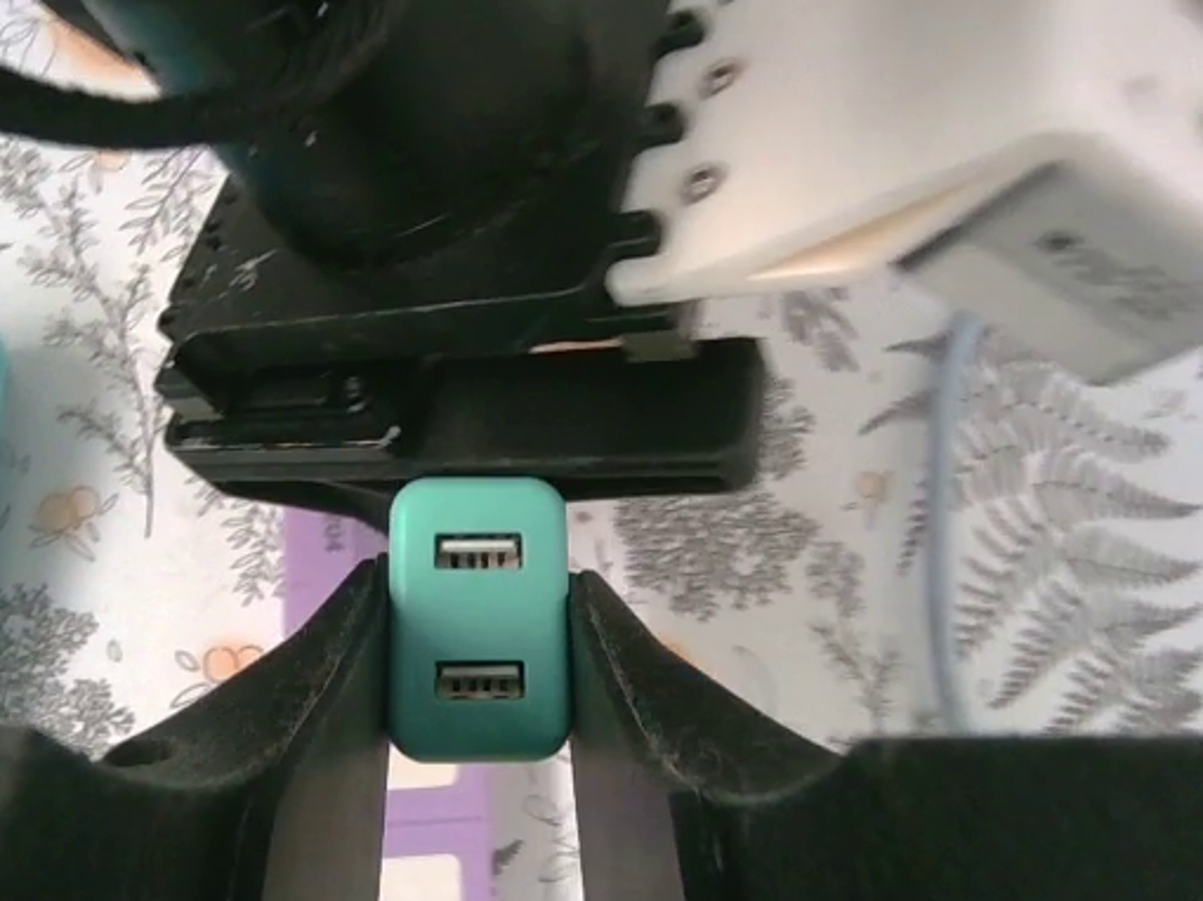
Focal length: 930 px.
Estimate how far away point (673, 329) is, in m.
0.118
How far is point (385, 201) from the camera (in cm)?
12.5
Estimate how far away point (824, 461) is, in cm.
27.8
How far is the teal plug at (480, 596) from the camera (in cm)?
12.9
